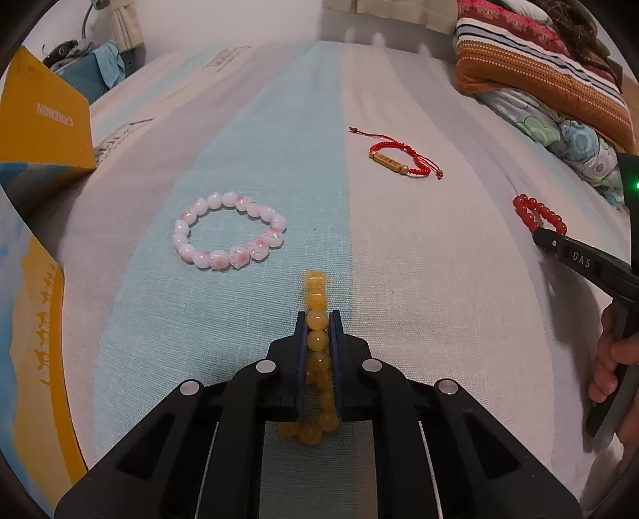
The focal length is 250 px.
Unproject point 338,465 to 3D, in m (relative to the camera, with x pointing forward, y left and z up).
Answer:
(0.082, -0.009, -0.091)

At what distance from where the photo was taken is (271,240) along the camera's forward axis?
0.479 feet

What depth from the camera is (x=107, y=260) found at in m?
0.13

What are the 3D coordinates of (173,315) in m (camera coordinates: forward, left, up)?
(0.118, 0.080, -0.029)

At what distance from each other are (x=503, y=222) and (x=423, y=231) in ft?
0.33

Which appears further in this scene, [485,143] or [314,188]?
[485,143]

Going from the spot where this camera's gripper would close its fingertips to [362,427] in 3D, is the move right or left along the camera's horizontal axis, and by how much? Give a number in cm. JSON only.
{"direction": "right", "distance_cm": 2.1}

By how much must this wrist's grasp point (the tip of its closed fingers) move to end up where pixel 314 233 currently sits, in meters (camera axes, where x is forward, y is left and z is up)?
(0.025, 0.002, 0.053)

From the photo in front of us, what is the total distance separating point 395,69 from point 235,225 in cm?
69.0

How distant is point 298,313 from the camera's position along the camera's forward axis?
0.407ft

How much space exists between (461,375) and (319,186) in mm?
163

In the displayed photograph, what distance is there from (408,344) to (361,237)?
7.3 cm

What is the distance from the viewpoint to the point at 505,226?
17.6cm

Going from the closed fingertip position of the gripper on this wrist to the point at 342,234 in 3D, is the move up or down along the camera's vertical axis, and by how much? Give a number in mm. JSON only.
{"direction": "up", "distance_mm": 53}

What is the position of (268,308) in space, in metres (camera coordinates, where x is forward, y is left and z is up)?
(0.125, 0.026, -0.024)

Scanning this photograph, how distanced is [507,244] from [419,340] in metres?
0.13

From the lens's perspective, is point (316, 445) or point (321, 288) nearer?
point (316, 445)

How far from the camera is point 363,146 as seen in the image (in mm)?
229

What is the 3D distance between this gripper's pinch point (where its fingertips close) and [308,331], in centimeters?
2.3

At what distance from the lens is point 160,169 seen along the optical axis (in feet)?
0.65

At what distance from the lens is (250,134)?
0.778 feet

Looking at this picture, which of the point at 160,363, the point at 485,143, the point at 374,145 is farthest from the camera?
the point at 485,143

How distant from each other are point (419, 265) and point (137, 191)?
0.804ft

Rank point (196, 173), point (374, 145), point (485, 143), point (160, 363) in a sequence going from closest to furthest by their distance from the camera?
1. point (160, 363)
2. point (196, 173)
3. point (374, 145)
4. point (485, 143)

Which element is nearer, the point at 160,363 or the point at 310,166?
the point at 160,363

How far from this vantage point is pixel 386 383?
67 millimetres

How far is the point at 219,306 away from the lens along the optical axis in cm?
12.3
